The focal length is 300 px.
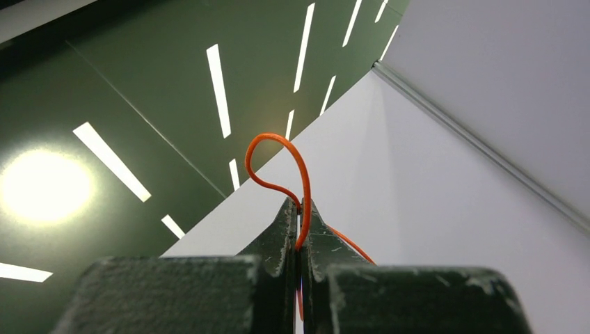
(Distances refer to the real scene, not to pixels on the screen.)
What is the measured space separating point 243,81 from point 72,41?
0.669 m

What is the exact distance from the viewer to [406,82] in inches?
39.16

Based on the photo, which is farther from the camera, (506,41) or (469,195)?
(469,195)

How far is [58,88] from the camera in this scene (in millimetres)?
1055

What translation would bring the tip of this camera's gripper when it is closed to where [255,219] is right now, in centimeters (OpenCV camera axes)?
(-11.3, 11.6, 62.4)

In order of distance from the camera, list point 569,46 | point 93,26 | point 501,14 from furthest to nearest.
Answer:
point 93,26
point 501,14
point 569,46

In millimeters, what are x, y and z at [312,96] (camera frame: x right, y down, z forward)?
(58, -318, 1353)

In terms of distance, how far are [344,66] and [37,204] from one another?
4.247 feet

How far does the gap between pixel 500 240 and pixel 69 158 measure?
4.395 feet

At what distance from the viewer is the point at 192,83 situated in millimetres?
1149

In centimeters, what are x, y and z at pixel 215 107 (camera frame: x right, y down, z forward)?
(-31.6, -22.3, 112.3)

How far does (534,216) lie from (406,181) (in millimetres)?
396

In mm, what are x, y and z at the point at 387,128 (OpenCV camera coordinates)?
(278, -122, 950)

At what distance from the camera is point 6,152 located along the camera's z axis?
944 millimetres

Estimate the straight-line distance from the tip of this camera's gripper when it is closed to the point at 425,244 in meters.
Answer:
0.761

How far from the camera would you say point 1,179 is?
2.985 feet

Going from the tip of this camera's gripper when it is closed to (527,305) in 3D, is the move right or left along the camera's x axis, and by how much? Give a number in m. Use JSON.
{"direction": "right", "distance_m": 0.024}

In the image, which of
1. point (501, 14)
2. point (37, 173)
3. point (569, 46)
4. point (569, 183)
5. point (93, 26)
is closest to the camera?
point (569, 46)

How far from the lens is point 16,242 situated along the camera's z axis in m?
0.847

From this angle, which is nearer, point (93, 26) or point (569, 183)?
point (569, 183)

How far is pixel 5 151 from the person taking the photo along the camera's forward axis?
944 millimetres

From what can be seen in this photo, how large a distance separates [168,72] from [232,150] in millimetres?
416

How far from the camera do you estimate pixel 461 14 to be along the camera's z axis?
737 mm

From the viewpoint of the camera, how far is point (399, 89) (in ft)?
3.353

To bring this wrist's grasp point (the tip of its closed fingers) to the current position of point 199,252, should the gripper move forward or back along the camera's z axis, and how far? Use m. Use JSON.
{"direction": "forward", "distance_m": 0.573}

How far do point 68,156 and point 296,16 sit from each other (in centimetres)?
107.3

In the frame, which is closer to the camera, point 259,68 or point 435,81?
point 435,81
